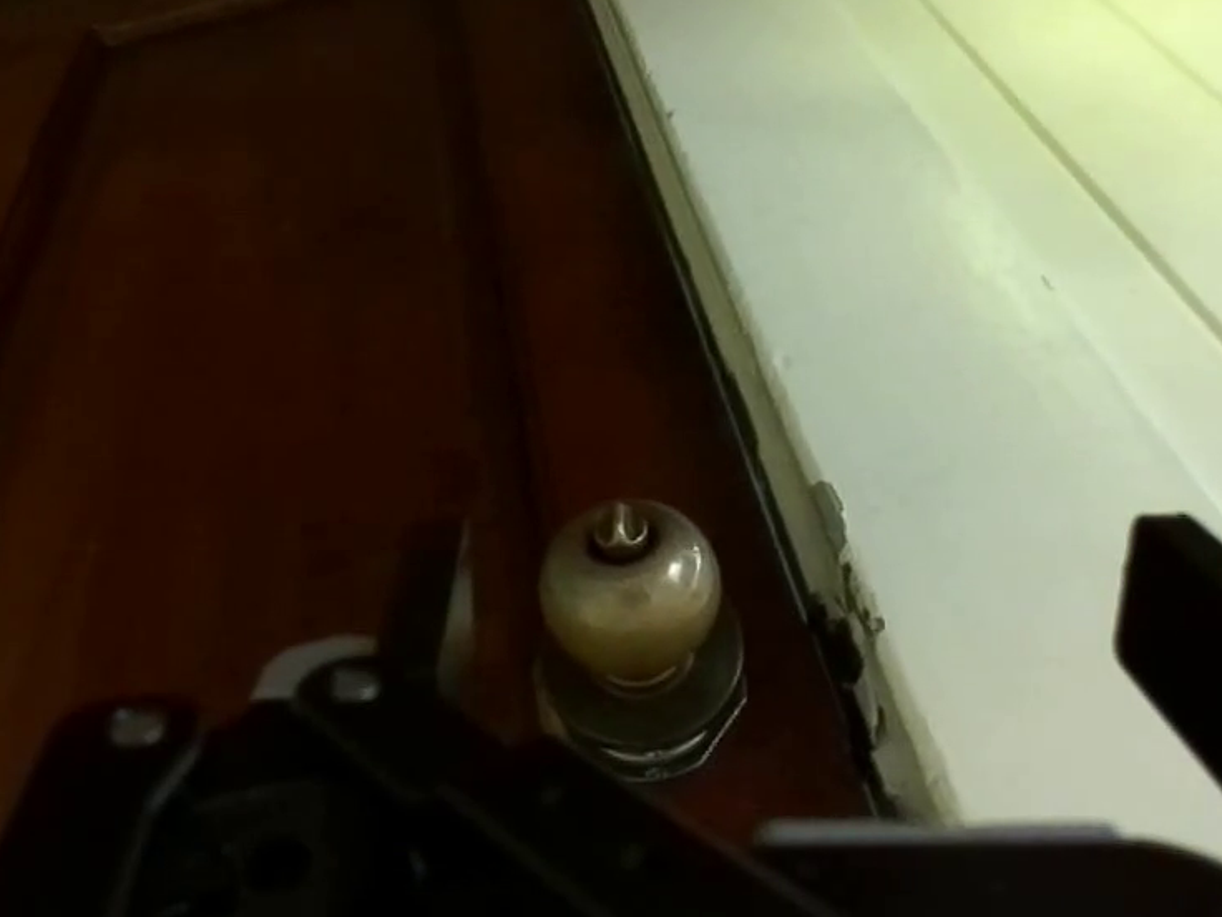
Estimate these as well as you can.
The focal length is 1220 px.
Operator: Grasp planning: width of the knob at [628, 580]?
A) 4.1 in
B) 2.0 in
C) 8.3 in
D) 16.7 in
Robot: B)
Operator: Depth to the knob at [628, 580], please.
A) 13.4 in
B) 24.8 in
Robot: A)
